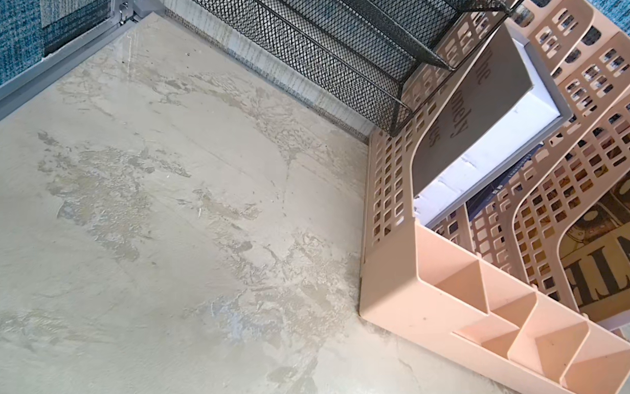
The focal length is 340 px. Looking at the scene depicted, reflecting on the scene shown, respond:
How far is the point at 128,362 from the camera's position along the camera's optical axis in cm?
23.7

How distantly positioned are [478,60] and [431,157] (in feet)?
0.371

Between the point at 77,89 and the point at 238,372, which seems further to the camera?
the point at 77,89

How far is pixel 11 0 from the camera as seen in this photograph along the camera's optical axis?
35.5cm

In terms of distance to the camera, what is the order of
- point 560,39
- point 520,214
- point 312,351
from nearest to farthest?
point 312,351, point 560,39, point 520,214

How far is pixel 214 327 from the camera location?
0.925ft

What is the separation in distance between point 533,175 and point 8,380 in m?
0.564

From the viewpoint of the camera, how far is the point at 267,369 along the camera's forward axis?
28.1 cm

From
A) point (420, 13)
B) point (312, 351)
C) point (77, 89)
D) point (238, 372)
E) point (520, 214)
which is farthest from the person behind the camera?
point (520, 214)

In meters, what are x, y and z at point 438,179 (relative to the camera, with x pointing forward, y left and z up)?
(0.394, -0.137, 0.017)

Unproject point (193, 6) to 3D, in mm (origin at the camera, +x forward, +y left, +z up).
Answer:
(538, 185, 266)

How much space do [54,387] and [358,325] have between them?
262mm

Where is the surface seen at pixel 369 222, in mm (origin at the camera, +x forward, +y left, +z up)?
(447, -69, -32)

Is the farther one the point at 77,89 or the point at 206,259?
the point at 77,89

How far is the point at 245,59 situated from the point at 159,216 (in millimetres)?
327

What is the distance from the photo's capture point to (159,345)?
0.832 ft

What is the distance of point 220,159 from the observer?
0.408 metres

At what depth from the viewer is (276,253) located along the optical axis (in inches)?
14.29

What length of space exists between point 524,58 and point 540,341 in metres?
0.306

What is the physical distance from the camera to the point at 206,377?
0.837 ft

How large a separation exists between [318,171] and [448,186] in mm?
170

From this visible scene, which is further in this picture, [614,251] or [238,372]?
[614,251]

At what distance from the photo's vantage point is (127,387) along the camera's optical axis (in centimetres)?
22.7
